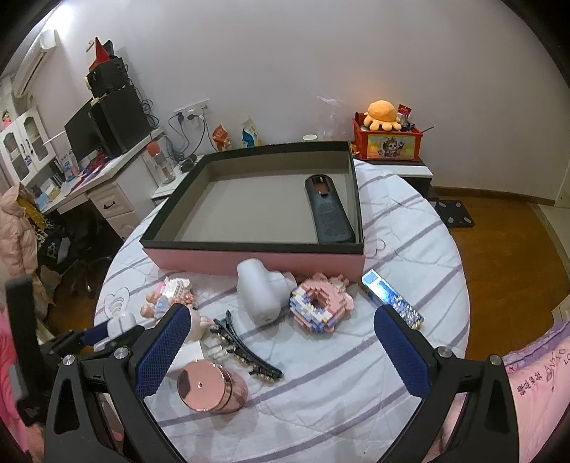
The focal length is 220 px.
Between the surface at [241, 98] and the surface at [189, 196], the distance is 938mm.
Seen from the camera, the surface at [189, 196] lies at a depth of 362mm.
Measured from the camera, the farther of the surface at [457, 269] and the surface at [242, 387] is the surface at [457, 269].
